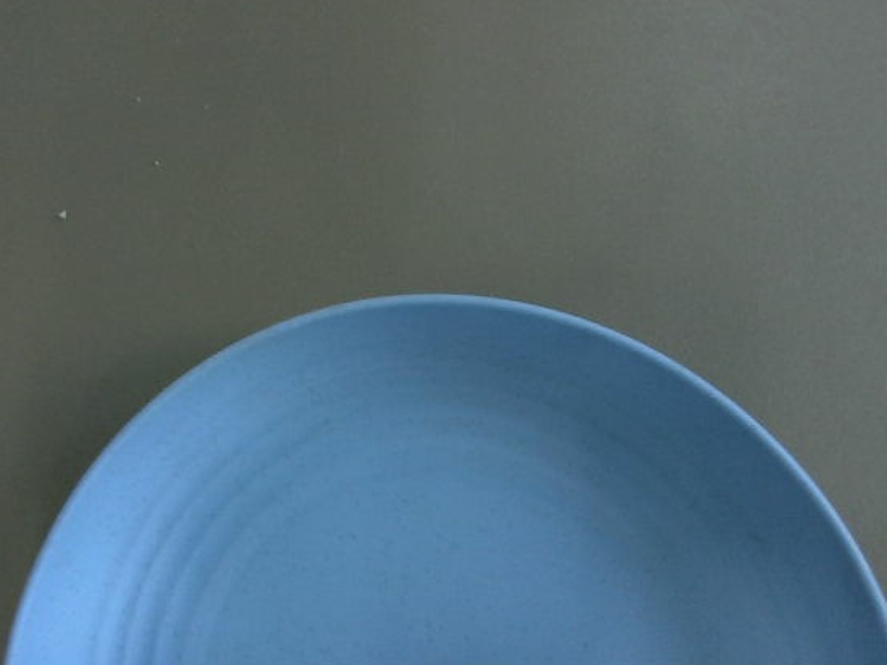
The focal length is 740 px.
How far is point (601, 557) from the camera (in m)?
0.185
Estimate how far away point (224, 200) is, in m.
0.211
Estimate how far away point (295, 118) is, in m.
0.211
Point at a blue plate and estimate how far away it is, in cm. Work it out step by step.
Pixel: (480, 495)
Opposite edges: (65, 510), (831, 510)
Size in the image = 831 - 65 = 766 px
Real size ≈ 18.4 cm
Distance from the camera = focal length · real size / size in the image = 740 · 18.4 / 766 = 17.8 cm
